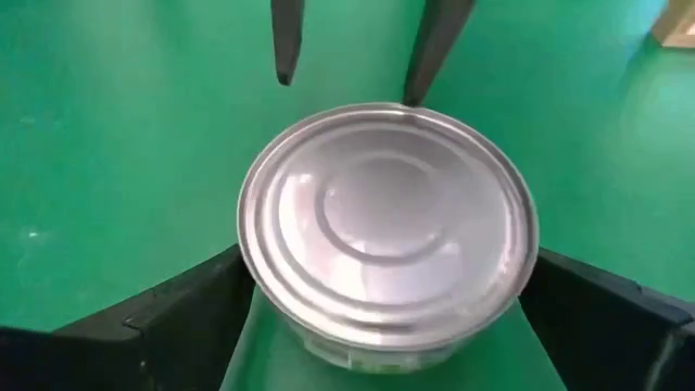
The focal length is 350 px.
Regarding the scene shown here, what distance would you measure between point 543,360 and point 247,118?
158 millimetres

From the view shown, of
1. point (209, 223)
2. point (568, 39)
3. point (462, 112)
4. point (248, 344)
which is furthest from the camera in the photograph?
point (568, 39)

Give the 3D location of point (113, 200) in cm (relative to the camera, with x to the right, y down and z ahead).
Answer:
(-9.9, 0.1, 14.4)

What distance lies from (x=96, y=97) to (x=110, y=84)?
0.011 m

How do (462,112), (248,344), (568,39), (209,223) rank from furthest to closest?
(568,39)
(462,112)
(209,223)
(248,344)

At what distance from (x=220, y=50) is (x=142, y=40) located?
52mm

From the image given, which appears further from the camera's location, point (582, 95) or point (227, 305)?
point (582, 95)

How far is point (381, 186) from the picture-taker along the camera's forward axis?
0.106 m

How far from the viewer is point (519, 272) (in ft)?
0.286

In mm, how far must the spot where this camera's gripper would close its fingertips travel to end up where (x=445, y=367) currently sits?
39

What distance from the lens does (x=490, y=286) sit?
3.48 inches

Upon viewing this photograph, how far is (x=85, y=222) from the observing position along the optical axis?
138 millimetres

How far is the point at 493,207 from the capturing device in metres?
0.098

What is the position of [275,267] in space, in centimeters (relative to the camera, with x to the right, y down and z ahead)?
(-2.1, 1.8, 9.2)

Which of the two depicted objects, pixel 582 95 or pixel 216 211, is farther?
pixel 582 95

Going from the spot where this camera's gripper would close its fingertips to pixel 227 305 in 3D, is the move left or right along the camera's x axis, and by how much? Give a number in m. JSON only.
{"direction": "left", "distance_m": 0.042}

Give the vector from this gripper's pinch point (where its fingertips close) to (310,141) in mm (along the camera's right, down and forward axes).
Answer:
(-25, -36, 2)

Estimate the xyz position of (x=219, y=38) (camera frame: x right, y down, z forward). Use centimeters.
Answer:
(-8.3, -9.9, 21.7)

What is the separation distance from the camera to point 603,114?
0.177m

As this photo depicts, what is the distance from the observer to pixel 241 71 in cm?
19.6

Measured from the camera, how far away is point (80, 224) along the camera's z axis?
137mm

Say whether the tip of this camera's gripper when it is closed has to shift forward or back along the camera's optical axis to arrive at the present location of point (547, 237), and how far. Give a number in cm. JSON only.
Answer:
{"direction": "forward", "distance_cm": 2.6}

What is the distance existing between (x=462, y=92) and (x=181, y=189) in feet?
0.477

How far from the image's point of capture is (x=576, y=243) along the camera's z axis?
0.134 m

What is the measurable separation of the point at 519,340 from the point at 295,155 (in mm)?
94

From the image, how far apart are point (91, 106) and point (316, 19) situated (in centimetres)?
14.1

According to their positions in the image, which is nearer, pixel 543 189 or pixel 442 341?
pixel 442 341
